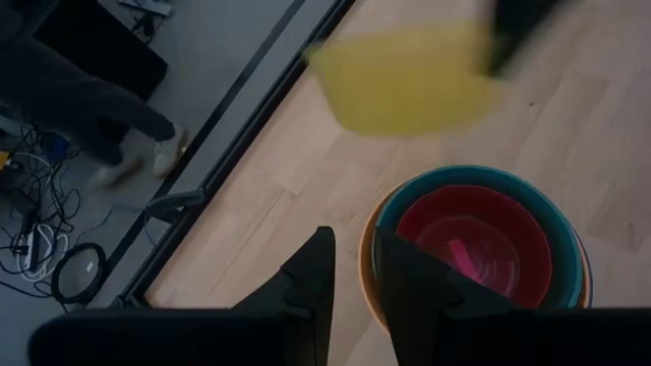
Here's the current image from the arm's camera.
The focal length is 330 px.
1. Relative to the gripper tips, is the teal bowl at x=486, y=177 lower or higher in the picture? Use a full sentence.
In the picture, the teal bowl at x=486, y=177 appears higher than the gripper tips.
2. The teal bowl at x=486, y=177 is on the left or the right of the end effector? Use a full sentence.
For alignment with the teal bowl, the direction of travel is right.
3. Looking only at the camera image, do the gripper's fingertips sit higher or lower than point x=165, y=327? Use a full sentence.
The gripper's fingertips are higher in the camera image.
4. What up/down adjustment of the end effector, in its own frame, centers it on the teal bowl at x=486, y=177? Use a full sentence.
In the end effector's frame, the vertical correction needed to align with the teal bowl at x=486, y=177 is 1.4 in down.
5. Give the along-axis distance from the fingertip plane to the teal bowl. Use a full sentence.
The approach-axis offset between the TCP and the teal bowl is 6.9 in.
